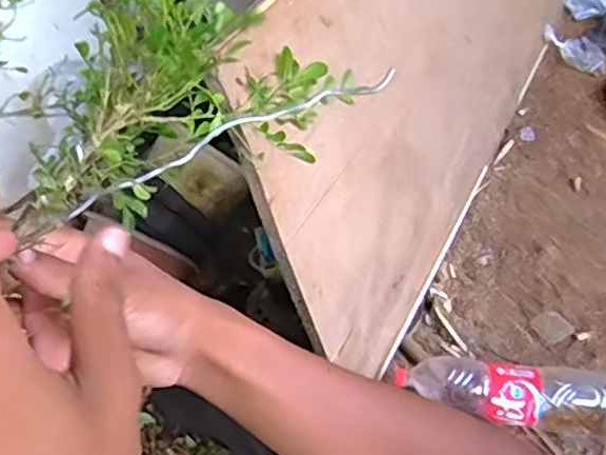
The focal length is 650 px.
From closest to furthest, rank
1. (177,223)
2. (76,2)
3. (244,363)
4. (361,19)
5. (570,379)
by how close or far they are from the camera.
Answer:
(244,363)
(361,19)
(570,379)
(177,223)
(76,2)

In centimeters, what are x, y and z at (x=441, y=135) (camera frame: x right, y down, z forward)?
(22.2, -14.8, 102.7)

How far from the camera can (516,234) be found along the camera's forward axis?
1154mm

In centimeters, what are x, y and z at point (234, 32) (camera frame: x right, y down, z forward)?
(-6.2, -17.5, 57.3)

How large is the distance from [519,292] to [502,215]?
170mm

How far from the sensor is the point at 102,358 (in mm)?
212

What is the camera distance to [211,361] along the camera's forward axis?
364 millimetres

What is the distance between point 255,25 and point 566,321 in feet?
2.39

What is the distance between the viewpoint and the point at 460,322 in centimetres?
106.4

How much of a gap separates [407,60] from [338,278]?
1.022ft

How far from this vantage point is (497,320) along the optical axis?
1.06 metres

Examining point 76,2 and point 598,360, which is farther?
point 76,2

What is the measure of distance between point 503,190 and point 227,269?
0.55 m

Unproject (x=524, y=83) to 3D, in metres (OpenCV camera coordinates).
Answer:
(0.486, -0.315, 1.394)

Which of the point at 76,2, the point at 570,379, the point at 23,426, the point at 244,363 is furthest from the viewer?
the point at 76,2

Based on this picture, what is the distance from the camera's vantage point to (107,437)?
19.7cm

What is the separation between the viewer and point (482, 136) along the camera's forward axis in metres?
1.21

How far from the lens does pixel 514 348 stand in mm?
1033

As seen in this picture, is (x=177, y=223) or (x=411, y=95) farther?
(x=177, y=223)

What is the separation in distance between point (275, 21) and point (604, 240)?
0.77 m

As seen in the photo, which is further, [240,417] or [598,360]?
[598,360]

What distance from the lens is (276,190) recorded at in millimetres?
657

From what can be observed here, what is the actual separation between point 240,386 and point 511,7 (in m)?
1.17
